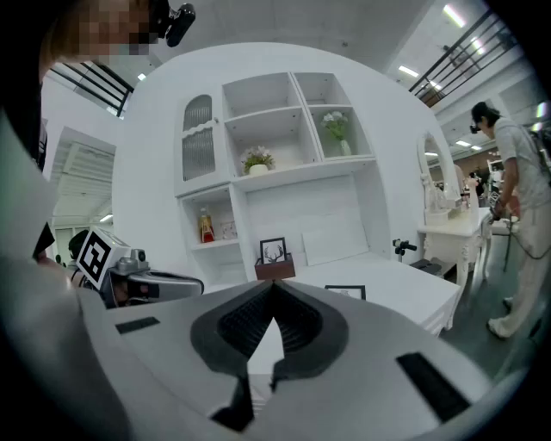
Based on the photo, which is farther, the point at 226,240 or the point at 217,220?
the point at 217,220

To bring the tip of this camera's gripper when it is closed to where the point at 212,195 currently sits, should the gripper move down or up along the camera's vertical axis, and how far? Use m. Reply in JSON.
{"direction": "up", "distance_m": 0.168}

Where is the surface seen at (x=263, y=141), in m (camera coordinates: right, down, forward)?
(-0.087, -0.497, 0.770)

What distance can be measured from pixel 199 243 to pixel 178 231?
186mm

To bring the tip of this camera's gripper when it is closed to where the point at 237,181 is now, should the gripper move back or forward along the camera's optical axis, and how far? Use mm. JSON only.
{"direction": "forward", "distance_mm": 432}

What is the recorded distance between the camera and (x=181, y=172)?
0.531 metres

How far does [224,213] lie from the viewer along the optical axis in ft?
2.560

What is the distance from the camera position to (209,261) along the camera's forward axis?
0.683m

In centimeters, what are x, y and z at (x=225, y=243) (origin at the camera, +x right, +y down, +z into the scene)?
(-22.1, 10.8, 54.3)

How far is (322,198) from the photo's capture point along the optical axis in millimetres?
773

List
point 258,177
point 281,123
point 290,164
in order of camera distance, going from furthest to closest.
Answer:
1. point 290,164
2. point 281,123
3. point 258,177

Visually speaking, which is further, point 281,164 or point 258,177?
point 281,164

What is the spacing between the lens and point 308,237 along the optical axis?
30.00 inches

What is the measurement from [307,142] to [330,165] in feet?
0.564

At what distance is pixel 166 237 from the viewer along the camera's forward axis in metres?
0.674

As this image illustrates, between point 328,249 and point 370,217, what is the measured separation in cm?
31.1

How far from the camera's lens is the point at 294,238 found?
2.558ft

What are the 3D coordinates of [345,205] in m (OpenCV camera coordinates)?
(0.436, -0.083, 0.765)

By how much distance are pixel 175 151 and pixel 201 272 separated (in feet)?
2.123

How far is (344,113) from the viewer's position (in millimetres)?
552

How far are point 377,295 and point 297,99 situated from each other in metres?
0.938

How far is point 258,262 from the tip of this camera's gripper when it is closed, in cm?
65.0

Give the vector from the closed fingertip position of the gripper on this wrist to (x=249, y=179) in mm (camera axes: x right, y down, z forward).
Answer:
(-113, -225, 447)

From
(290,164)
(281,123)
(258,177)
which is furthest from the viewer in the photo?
(290,164)

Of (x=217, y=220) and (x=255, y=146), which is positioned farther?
(x=217, y=220)

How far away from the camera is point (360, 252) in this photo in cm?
71.4

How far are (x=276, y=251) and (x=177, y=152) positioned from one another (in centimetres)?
76.5
